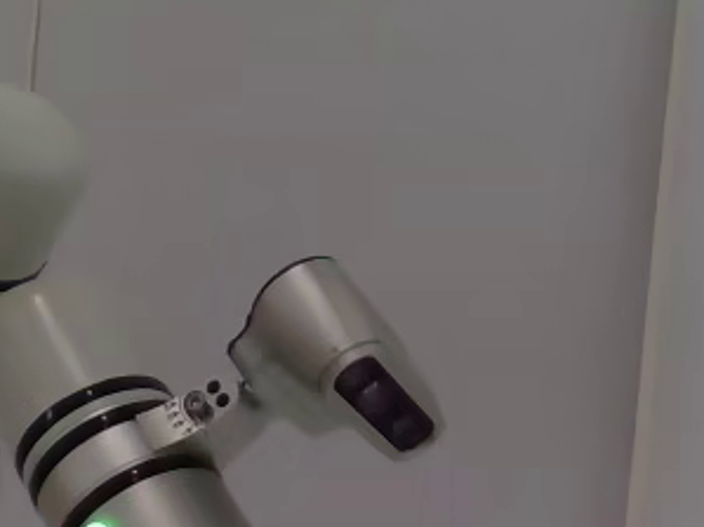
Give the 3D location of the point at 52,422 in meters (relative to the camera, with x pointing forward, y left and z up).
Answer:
(0.450, 0.093, -0.050)

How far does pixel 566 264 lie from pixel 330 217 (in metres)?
0.144

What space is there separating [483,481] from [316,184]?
196 mm

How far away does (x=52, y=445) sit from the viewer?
44.7cm

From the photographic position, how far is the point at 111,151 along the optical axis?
75.6 cm

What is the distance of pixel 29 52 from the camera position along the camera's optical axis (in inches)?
29.23

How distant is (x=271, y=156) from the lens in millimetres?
778

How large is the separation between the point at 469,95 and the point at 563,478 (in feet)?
0.754

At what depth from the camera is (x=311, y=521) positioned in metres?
0.791

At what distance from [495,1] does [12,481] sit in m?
0.371

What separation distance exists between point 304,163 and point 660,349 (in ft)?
0.761

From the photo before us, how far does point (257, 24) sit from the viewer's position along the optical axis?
773mm

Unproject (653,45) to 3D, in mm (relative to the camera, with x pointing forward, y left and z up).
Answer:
(834, -177, 128)

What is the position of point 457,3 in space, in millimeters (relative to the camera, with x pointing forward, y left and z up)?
(801, -60, 146)

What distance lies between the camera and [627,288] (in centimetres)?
83.5

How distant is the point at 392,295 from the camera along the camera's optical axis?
79.8 centimetres

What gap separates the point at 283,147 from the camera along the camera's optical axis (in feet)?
2.556

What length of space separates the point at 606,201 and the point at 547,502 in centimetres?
18.0
